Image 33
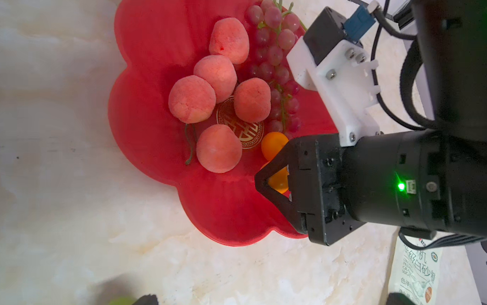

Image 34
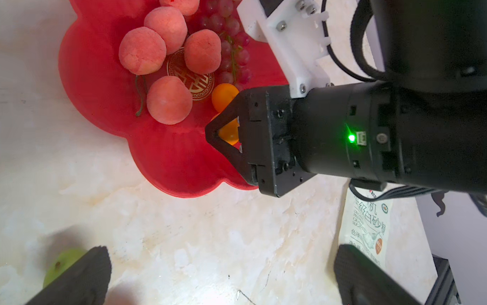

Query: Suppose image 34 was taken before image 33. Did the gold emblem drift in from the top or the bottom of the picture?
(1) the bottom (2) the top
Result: 2
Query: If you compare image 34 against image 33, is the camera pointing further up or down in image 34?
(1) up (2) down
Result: 2
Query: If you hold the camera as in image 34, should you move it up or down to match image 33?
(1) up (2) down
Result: 1
